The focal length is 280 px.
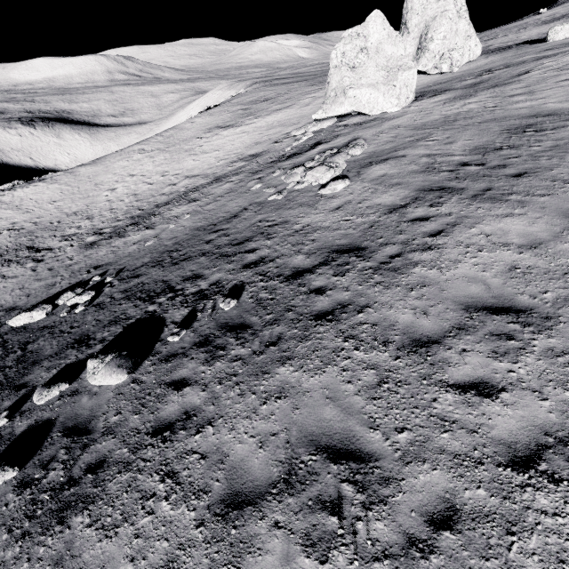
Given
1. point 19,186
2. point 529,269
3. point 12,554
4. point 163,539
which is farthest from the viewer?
point 19,186

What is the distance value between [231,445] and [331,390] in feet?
6.55

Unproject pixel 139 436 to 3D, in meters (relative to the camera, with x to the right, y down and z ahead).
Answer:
(-2.91, 3.05, 5.69)

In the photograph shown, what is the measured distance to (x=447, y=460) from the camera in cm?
394

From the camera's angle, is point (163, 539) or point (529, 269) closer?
point (163, 539)

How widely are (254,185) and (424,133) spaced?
9.88m

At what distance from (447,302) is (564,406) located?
2.49 metres

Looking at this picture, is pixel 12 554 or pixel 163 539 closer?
pixel 163 539

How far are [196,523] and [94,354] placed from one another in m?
6.64

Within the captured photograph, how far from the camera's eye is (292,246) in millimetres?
10141

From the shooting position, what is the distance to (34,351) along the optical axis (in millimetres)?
10359

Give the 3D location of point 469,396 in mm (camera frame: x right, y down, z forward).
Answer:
(2940, 1784, 4512)

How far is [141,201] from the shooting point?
1050 inches

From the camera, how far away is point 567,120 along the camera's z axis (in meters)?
11.7

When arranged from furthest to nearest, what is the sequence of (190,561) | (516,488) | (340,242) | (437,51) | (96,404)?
(437,51) > (340,242) > (96,404) > (190,561) > (516,488)

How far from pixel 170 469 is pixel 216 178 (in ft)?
73.8

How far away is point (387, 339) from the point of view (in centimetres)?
579

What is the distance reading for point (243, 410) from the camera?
544 cm

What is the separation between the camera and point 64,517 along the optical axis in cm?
479

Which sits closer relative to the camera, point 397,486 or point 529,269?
point 397,486

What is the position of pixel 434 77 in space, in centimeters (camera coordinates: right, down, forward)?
(1384, -1909, 2628)

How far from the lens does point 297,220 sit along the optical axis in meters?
11.6

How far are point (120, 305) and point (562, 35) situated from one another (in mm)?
41628
